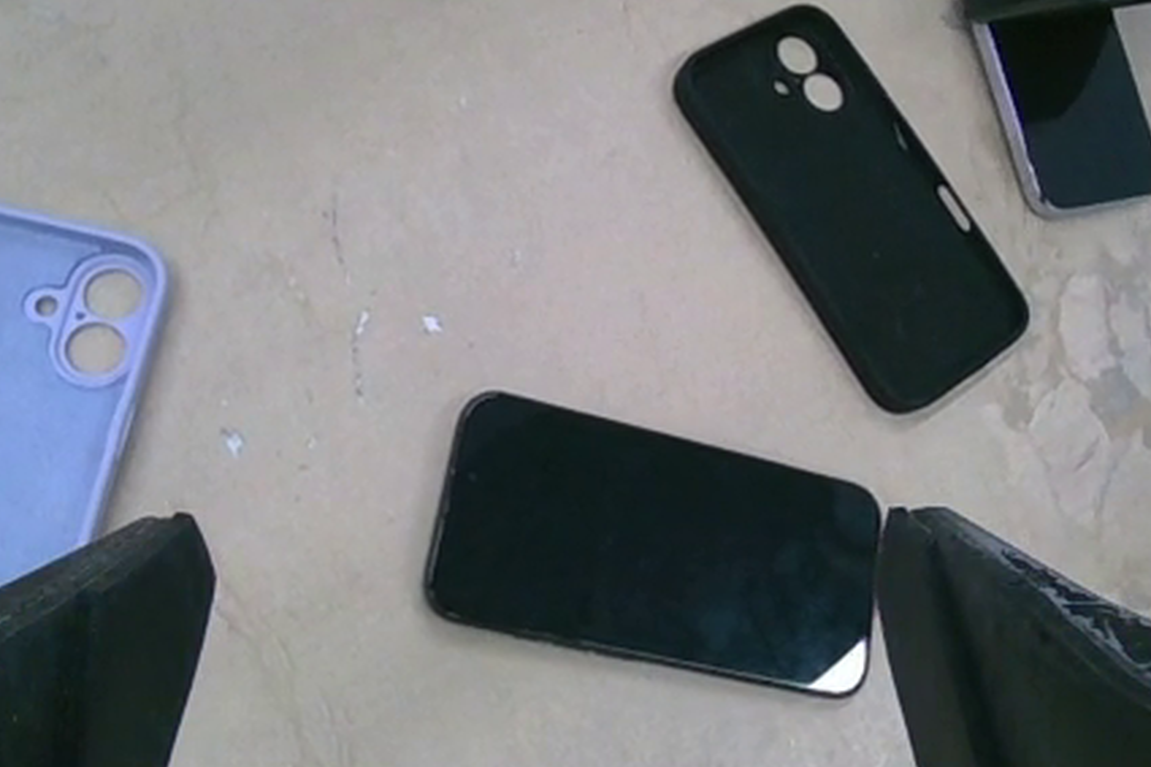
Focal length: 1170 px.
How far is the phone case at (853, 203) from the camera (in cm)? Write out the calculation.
Real span: about 15.1 cm
Opposite edges: (741, 33), (967, 377)
Span in the image = sqrt((967 - 741)^2 + (377 - 33)^2) = 412 px
Distance = focal length * real span / span in the image = 1170 * 15.1 / 412 = 42.9 cm
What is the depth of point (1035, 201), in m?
0.454
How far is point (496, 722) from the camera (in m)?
0.340
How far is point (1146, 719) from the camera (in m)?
0.081
